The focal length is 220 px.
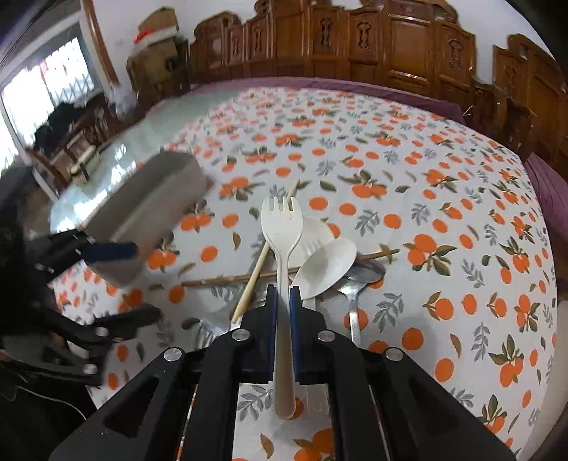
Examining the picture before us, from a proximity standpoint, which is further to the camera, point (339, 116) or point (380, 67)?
point (380, 67)

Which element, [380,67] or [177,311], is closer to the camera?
[177,311]

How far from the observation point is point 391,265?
190 mm

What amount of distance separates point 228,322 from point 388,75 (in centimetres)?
122.9

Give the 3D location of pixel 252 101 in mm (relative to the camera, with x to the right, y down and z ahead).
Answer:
(-85, -385, 522)

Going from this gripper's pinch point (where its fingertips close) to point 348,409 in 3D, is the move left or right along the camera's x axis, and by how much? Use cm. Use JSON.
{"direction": "right", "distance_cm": 1.7}

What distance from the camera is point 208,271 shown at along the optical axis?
8.62 inches

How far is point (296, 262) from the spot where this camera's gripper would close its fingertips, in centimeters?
7.1

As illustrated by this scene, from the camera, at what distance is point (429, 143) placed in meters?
0.304

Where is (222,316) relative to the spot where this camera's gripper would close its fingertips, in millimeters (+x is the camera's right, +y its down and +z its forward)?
(-55, 32, 52)

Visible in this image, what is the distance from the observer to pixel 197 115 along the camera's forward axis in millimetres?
554

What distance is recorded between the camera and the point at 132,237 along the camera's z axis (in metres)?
0.215

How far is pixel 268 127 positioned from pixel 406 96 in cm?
80.8

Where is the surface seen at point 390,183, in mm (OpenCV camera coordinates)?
(139, -72, 253)

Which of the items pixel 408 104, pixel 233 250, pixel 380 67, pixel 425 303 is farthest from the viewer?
pixel 380 67

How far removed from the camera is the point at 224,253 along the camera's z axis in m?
0.230

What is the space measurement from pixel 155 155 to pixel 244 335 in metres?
0.351

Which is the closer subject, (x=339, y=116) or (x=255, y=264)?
(x=255, y=264)

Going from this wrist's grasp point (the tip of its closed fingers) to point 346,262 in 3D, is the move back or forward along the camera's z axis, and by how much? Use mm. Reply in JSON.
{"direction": "forward", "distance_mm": 39}

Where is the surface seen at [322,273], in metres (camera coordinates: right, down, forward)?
(0.033, 0.028, 0.174)

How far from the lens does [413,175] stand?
258 mm

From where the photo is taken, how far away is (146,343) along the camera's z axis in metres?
0.177

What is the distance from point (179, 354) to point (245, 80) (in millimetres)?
1635

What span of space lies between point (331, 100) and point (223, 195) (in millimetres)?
387

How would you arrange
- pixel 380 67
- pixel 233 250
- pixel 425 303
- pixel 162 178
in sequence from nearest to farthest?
pixel 425 303
pixel 233 250
pixel 162 178
pixel 380 67

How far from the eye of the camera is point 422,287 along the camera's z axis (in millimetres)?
171

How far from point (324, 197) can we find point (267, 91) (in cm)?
52.7
